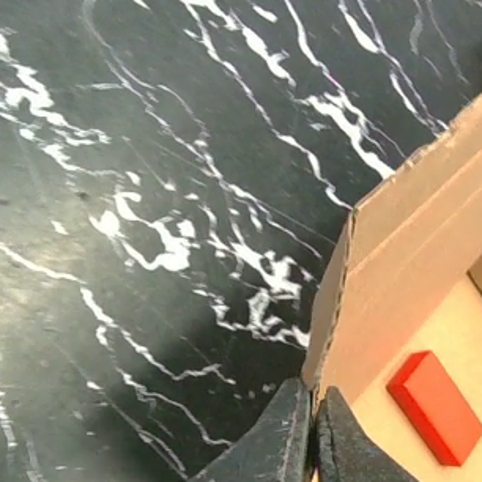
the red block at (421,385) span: 61mm
